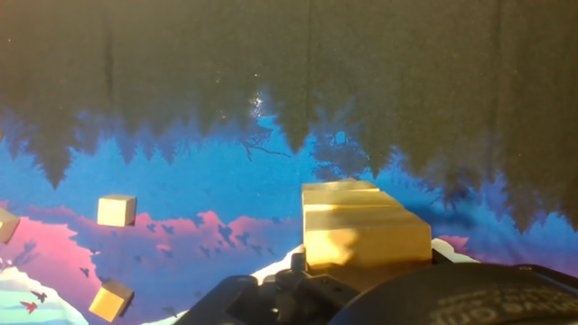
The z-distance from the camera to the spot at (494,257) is 49 cm.
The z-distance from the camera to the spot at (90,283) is 48 cm.
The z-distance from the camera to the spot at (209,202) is 48 cm.
